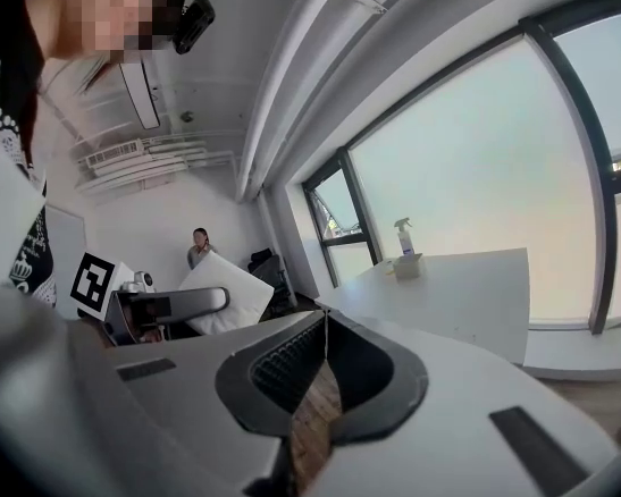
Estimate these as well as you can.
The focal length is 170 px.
Let me know the depth of the surface at x=268, y=221. 2.62 metres.
What is the depth value of the surface at x=303, y=249? 2.22 metres.
What distance separates the surface at x=309, y=117 from the camera? 1.17 metres.
